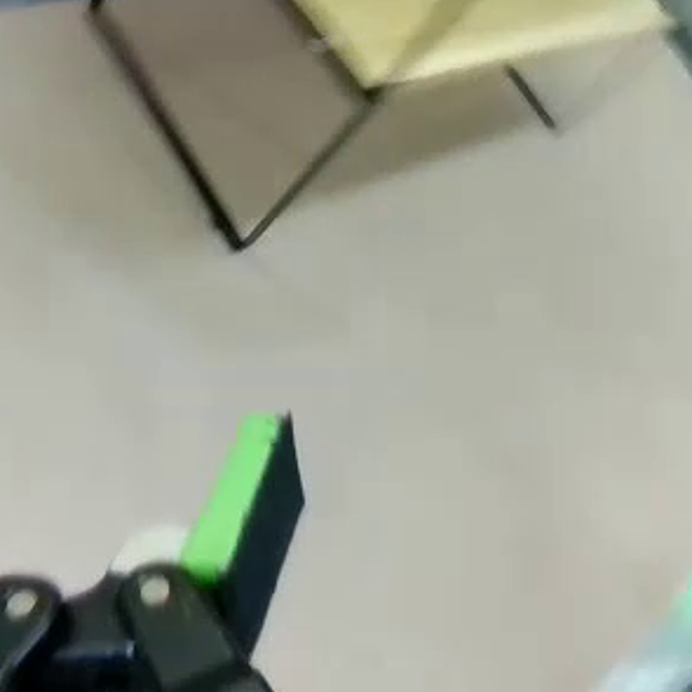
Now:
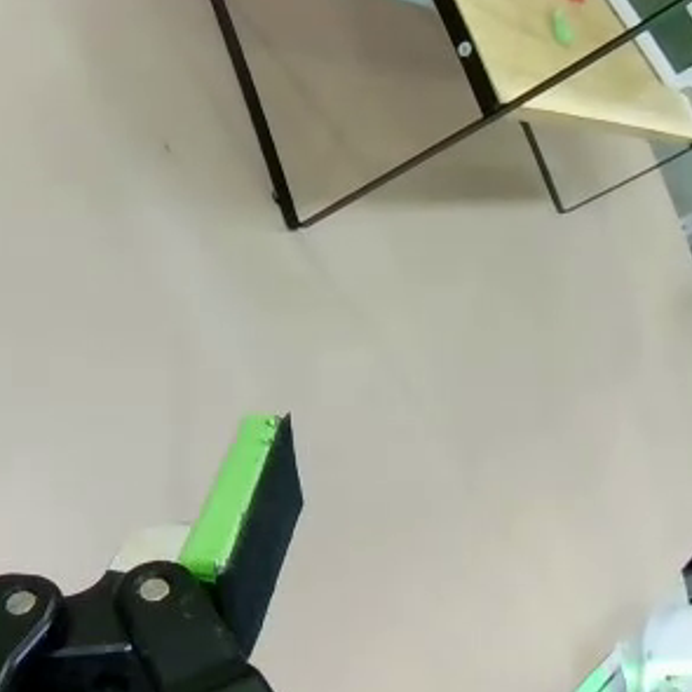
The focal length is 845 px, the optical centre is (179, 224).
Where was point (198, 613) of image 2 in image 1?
on the gripper
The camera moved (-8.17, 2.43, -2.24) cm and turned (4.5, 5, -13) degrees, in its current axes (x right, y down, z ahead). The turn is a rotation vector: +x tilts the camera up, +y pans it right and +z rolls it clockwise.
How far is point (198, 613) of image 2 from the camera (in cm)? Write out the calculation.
Same point in image 1: it moves with the camera, so can't triangulate
Depth ≈ 9.1 cm
